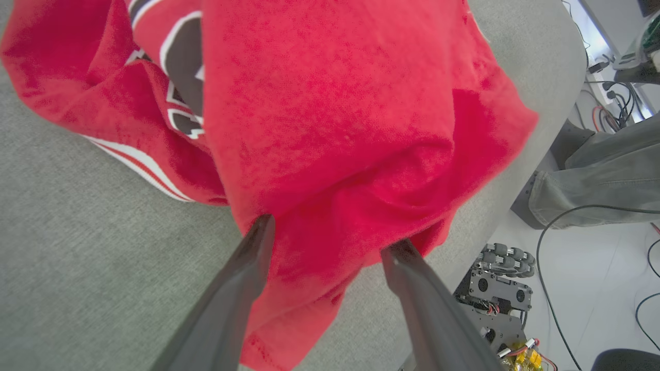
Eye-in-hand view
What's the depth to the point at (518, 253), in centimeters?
46.1 centimeters

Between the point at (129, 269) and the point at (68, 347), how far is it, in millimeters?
44 millimeters

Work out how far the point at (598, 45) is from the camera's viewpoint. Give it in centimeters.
95.5 centimeters

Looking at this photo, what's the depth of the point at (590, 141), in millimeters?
697 millimeters

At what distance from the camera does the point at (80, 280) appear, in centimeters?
11.6 centimeters

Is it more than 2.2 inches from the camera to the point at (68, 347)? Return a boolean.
true

